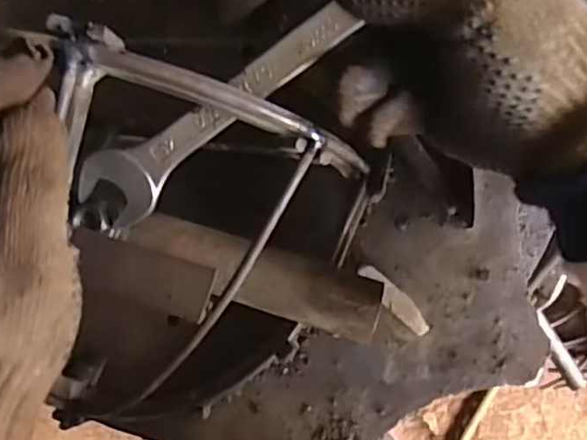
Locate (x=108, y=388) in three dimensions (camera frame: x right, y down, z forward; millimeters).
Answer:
(-107, 98, 369)

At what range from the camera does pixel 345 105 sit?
0.27 m

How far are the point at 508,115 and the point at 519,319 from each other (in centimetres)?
14.3

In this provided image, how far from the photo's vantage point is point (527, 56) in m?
0.24

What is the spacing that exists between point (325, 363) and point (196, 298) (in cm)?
11.6

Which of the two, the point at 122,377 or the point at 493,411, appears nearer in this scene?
the point at 122,377

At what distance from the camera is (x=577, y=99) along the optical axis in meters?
0.25

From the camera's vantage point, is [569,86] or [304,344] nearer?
[569,86]

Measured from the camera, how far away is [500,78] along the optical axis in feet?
0.81

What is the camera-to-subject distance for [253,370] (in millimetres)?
355

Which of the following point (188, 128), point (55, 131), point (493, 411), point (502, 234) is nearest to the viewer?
point (55, 131)

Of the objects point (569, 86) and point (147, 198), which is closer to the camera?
point (569, 86)

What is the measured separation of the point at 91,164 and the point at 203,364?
0.13 m

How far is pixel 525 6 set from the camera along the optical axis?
238 mm

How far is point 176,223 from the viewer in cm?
34.1

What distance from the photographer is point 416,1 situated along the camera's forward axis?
0.25 m

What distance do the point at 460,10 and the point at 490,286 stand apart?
17.1cm

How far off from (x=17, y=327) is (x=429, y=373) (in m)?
0.22

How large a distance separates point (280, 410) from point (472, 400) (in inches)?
34.44

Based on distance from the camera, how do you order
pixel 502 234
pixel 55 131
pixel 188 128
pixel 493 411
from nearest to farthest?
pixel 55 131, pixel 188 128, pixel 502 234, pixel 493 411

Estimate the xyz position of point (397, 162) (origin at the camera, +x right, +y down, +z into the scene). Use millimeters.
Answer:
(58, -32, 361)

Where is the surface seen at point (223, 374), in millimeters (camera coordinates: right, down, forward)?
(-39, 86, 356)

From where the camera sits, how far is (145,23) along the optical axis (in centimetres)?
37.9
